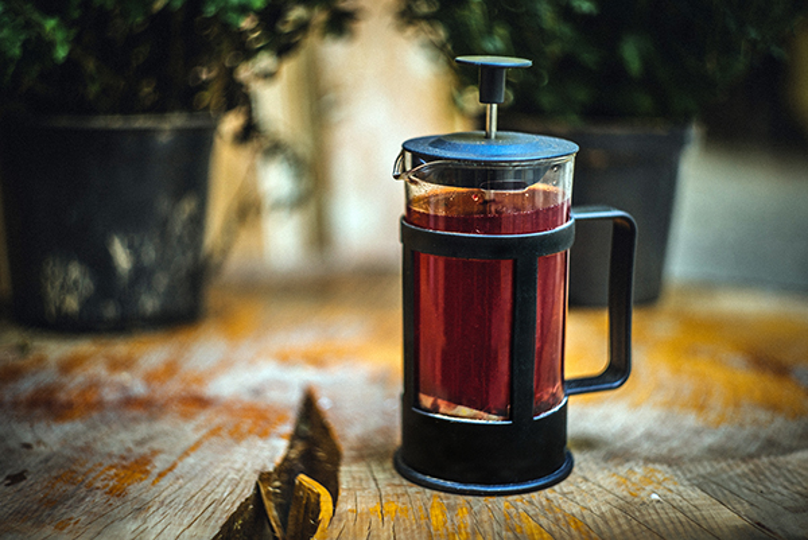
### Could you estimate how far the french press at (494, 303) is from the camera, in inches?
Approximately 21.6 inches

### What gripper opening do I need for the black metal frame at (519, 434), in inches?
Approximately 4.0 inches

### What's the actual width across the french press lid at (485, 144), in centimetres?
Approximately 8.0 centimetres

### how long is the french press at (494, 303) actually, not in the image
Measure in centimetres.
Approximately 19.6 centimetres

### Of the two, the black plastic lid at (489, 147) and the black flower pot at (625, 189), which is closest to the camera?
The black plastic lid

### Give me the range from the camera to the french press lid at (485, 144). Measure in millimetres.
Approximately 537 millimetres

